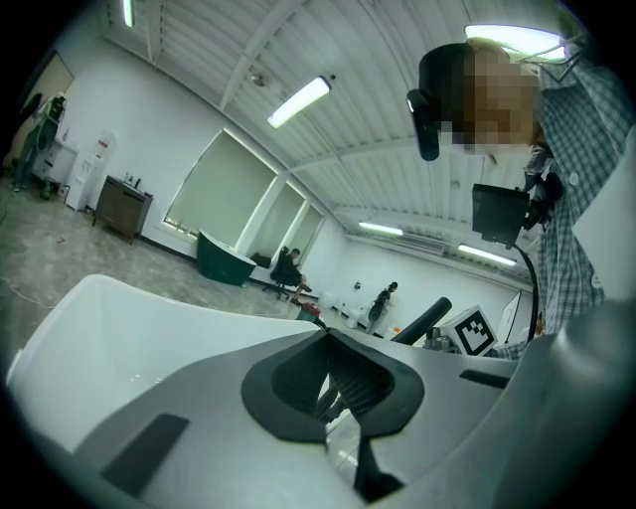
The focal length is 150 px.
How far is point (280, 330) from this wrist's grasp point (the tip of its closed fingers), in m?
1.132

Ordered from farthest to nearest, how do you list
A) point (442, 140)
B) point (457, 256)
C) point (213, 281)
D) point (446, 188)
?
point (457, 256) > point (213, 281) > point (446, 188) > point (442, 140)

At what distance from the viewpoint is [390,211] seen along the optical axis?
3.373m

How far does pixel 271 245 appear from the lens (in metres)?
3.797

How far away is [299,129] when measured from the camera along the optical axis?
2226 mm

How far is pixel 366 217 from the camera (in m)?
3.843

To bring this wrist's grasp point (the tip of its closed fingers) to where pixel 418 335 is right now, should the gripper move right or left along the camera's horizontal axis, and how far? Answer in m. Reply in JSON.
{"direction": "right", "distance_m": 0.165}

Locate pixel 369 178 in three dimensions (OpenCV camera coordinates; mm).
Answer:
(911, -1496, 2744)

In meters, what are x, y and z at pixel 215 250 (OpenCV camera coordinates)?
(-1.840, -0.059, 2.236)

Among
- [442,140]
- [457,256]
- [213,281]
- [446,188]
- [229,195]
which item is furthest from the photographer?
[457,256]

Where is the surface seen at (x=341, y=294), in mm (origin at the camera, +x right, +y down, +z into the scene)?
(612, 1409, 4991)

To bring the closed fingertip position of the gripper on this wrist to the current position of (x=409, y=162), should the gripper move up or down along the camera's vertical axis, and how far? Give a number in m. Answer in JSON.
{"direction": "up", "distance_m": 1.467}

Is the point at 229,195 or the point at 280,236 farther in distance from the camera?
the point at 280,236

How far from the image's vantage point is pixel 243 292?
2642 millimetres

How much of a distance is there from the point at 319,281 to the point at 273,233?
228.7cm

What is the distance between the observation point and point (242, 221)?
319.9 centimetres

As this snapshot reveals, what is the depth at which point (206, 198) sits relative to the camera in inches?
99.88

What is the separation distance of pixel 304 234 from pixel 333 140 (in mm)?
2656

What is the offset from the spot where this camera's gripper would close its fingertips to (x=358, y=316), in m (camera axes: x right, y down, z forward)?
(0.964, 1.713, 3.848)

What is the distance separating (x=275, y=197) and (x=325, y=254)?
7.785 ft

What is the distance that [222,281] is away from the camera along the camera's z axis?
2.498 metres

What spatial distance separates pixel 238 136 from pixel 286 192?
5.738ft

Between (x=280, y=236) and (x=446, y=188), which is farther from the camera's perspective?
(x=280, y=236)

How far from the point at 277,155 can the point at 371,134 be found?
2.084 metres

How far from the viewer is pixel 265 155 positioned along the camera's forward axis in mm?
3037

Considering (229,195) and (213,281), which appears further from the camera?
(229,195)

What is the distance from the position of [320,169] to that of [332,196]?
1.029m
